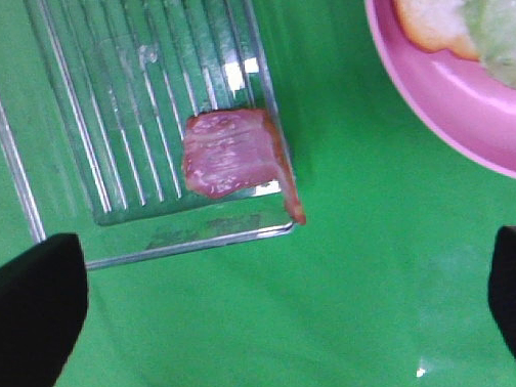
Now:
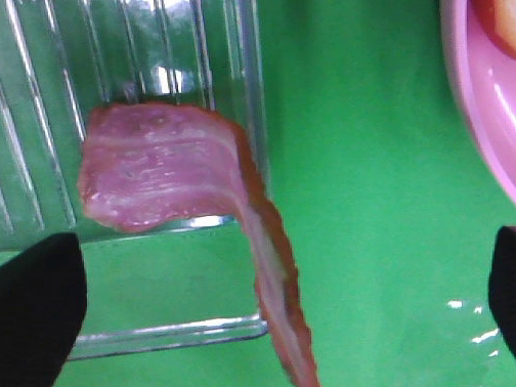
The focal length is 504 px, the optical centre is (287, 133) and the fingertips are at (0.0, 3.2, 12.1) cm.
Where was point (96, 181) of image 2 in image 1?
[192, 165]
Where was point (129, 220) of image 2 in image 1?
[213, 189]
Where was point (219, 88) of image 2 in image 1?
[258, 98]
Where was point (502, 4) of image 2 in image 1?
[405, 21]
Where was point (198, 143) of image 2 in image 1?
[248, 133]
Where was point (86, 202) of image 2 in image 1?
[187, 178]
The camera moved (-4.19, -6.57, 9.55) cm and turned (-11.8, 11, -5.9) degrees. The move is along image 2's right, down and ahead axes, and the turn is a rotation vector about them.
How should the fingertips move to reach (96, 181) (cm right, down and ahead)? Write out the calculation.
In image 1: (192, 165)
Lens distortion: small
Without the rotation = (192, 165) rotated by (11.8, -11, 5.9) degrees = (87, 43)
Disparity in y = 43 − 181 = -138 px
Pixels from centre = 43 − 133 = -90 px
Depth = (focal length × move down − pixels from centre × move ahead) / disparity = (504 × (-6.57) − (-90) × 9.55) / (-138) = (-3311.28 − (-859.5)) / (-138) = -2451.78 / (-138) = 17.8 cm
Right of the camera = (x − centre x) × depth / focal length = (96 − 287) × 17.8 / 504 = -6.7 cm
Down from the camera = (y − centre y) × depth / focal length = (181 − 133) × 17.8 / 504 = 1.7 cm
Offset = (right, down, depth) − fingertips = (-6.7, 1.7, 17.8) − (0.0, 3.2, 12.1) = (-6.7, -1.5, 5.7) cm
Between the fingers? no
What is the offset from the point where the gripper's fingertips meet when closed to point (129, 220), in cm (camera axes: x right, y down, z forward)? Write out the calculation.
In image 1: (213, 189)
Lens distortion: small
Without the rotation = (213, 189) rotated by (11.8, -11, 5.9) degrees = (110, 71)
Disparity in y = 71 − 220 = -149 px
Pixels from centre = 71 − 133 = -62 px
Depth = (focal length × move down − pixels from centre × move ahead) / disparity = (504 × (-6.57) − (-62) × 9.55) / (-149) = (-3311.28 − (-592.1)) / (-149) = -2719.18 / (-149) = 18.2 cm
Right of the camera = (x − centre x) × depth / focal length = (129 − 287) × 18.2 / 504 = -5.7 cm
Down from the camera = (y − centre y) × depth / focal length = (220 − 133) × 18.2 / 504 = 3.1 cm
Offset = (right, down, depth) − fingertips = (-5.7, 3.1, 18.2) − (0.0, 3.2, 12.1) = (-5.7, -0.1, 6.1) cm
Between the fingers? no
